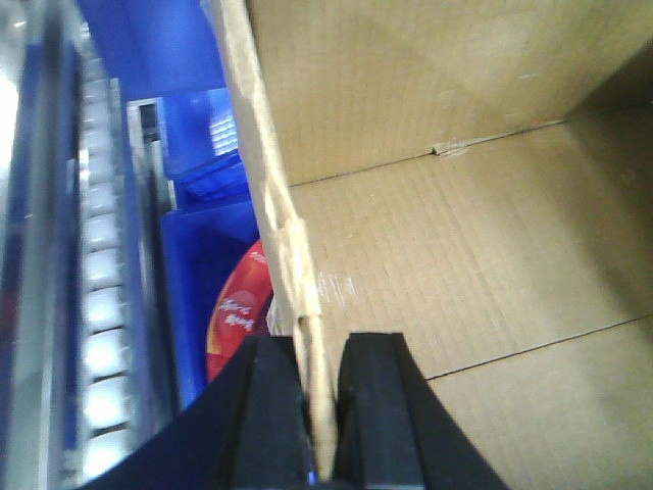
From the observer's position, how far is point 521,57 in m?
0.298

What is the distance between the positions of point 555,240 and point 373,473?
0.305 meters

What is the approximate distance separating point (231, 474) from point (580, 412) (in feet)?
0.931

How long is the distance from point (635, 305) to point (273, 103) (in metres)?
0.254

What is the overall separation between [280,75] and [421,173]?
0.461 feet

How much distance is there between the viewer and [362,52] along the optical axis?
0.260m

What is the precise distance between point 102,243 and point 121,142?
5.63 inches

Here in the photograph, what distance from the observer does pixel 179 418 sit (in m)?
0.080

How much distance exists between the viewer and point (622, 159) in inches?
14.27

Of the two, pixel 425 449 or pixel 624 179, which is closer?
pixel 425 449

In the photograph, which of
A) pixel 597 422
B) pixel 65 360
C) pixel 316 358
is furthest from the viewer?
pixel 65 360

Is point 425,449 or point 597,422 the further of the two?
point 597,422

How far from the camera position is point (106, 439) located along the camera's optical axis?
0.358m

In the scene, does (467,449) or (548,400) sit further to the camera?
(548,400)

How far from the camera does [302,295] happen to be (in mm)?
100

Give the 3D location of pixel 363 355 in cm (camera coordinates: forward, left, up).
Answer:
(9.7, -1.0, -2.5)

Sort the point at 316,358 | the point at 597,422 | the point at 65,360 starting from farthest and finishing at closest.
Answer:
the point at 65,360, the point at 597,422, the point at 316,358

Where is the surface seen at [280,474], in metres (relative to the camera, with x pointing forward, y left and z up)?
(0.070, 0.005, -0.035)

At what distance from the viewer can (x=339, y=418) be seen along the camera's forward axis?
0.094 meters

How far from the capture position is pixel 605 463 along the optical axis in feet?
0.921

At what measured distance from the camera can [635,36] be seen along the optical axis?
0.307m

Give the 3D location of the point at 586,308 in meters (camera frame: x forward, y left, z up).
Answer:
(0.315, -0.169, -0.053)

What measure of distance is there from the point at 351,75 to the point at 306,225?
100 millimetres
